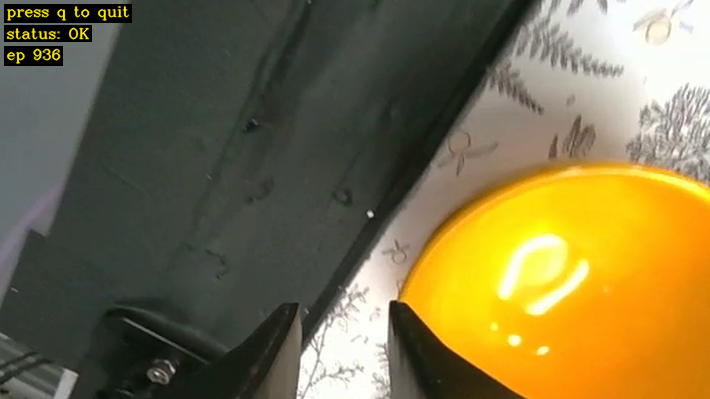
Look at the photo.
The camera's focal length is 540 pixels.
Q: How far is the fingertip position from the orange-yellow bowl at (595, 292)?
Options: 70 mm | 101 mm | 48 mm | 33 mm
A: 101 mm
